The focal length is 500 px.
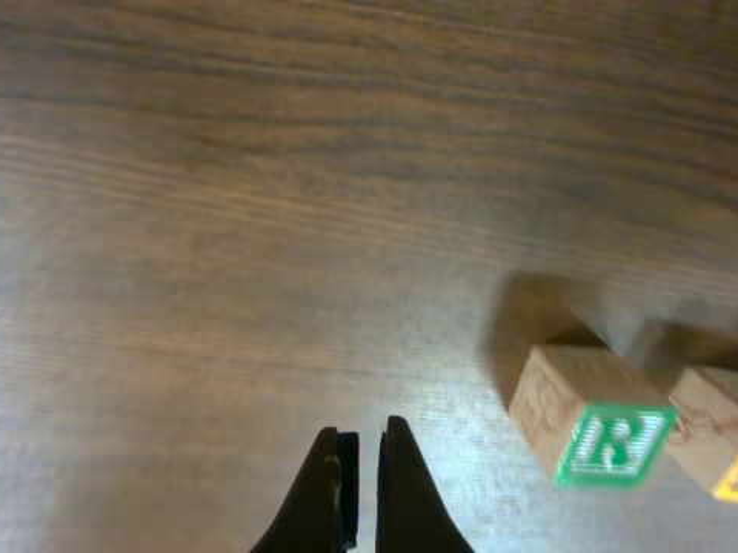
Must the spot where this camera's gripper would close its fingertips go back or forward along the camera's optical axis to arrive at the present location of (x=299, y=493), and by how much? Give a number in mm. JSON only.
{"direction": "back", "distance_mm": 26}

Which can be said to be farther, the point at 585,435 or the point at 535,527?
the point at 535,527

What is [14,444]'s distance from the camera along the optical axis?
146 mm

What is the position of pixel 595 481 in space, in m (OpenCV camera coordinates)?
(0.067, 0.060, 0.148)

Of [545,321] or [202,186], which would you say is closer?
[202,186]

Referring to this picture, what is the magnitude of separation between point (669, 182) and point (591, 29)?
0.166ft

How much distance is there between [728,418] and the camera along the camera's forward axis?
0.521 feet

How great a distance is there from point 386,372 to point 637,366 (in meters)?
0.088

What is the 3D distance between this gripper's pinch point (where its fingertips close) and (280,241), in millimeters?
61

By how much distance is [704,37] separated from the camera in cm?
13.1

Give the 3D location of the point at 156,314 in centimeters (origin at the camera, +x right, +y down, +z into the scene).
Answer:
(-5.9, 1.0, 13.7)

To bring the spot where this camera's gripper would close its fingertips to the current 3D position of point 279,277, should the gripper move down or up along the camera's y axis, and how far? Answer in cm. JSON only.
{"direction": "up", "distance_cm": 3.4}

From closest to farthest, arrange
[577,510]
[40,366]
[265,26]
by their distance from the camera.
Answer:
[265,26], [40,366], [577,510]

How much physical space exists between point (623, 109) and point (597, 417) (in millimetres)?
83

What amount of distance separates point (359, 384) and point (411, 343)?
0.070 ft

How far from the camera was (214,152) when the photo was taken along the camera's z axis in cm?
12.2

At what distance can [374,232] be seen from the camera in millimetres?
137

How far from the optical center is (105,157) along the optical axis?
11.8cm

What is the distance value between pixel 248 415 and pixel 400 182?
8.6 centimetres

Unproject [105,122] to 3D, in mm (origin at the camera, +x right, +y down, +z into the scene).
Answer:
(-62, -36, 115)

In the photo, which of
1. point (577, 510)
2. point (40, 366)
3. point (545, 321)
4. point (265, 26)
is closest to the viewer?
point (265, 26)

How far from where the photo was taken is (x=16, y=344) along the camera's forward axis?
0.438 ft

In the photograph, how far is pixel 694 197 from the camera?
0.490ft

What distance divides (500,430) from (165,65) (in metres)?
0.152

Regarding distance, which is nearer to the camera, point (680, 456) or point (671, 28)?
point (671, 28)

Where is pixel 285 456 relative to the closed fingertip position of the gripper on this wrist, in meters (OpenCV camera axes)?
(-0.023, 0.026, 0.070)

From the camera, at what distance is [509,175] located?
0.449 feet
